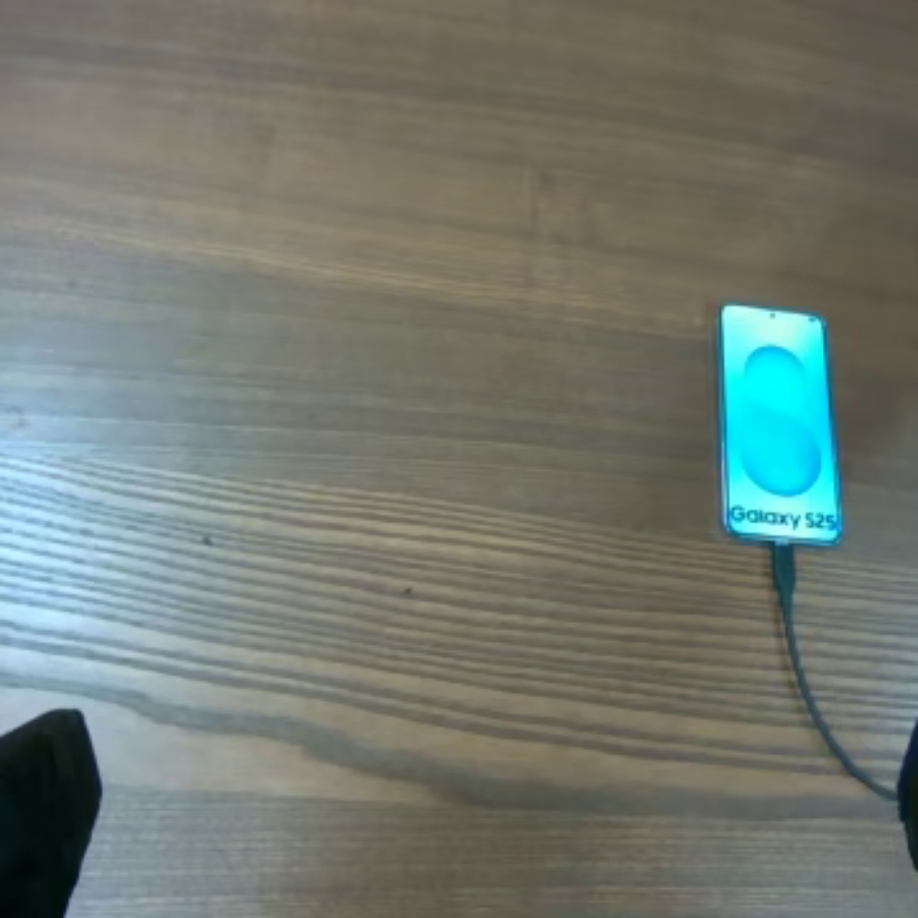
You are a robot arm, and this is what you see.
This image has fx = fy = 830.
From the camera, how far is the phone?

Roughly 18.8 inches.

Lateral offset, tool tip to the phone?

6.4 inches to the right.

